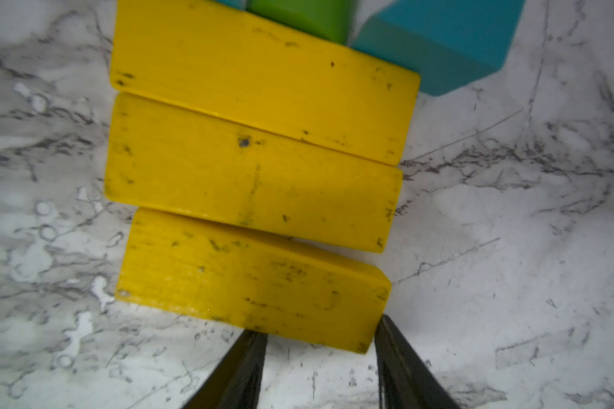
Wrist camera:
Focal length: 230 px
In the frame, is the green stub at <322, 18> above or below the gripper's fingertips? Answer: above
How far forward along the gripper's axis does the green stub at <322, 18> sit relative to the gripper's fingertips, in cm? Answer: about 2.1 cm
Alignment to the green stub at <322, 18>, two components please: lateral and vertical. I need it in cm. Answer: left 0.1 cm, up 10.2 cm
